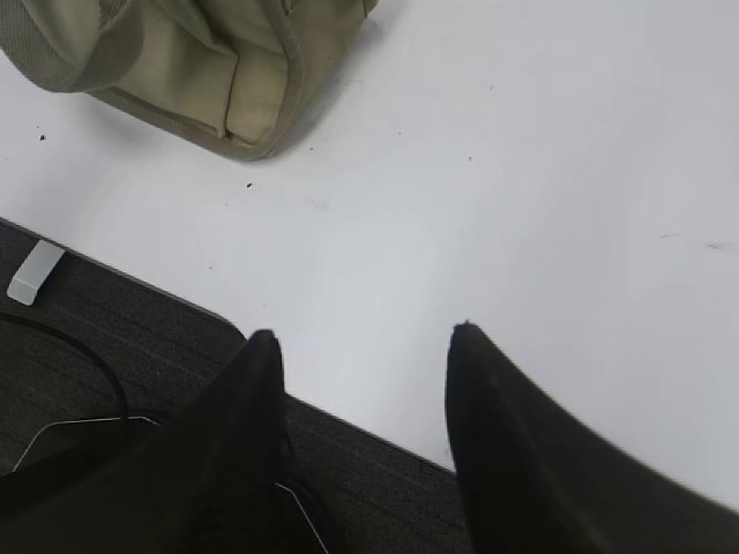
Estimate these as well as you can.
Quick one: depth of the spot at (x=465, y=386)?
10.2 centimetres
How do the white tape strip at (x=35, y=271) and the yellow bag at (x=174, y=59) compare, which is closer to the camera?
the yellow bag
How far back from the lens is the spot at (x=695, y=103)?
38.4 centimetres
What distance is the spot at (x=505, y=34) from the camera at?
40.9 centimetres
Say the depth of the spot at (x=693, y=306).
32.9 centimetres
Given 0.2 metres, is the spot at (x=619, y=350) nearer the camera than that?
nope
